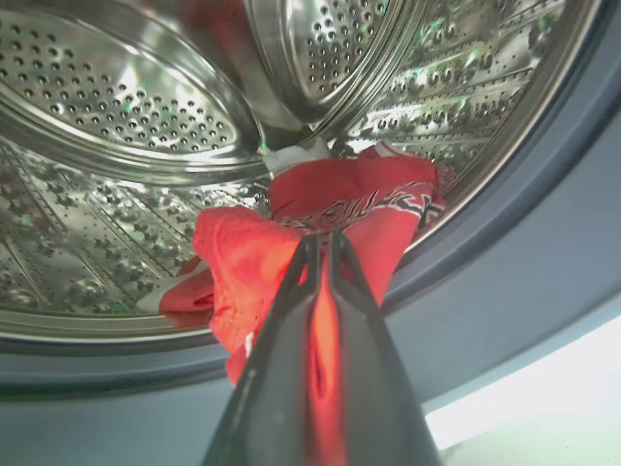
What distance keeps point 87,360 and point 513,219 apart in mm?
238

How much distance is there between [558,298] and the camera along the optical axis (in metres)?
0.14

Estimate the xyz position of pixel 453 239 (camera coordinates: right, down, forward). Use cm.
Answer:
(9.2, 0.4, 20.0)

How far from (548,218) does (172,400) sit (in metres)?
0.21

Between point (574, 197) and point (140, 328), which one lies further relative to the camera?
point (140, 328)

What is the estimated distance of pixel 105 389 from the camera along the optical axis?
0.16m

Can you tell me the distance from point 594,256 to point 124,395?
23.0 centimetres

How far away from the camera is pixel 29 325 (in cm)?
16.4

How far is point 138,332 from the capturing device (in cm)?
19.3

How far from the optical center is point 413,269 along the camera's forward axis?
21.2 cm

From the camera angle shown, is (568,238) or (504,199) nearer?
(568,238)

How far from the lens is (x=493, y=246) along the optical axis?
0.572ft

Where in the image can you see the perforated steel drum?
[87, 116]

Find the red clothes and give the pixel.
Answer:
(255, 258)

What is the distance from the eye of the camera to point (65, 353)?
166 mm

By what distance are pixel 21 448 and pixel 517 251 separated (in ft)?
0.79

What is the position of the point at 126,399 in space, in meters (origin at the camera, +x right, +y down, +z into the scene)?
(-0.091, 0.083, 0.164)

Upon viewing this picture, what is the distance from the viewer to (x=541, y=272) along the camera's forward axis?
0.484ft
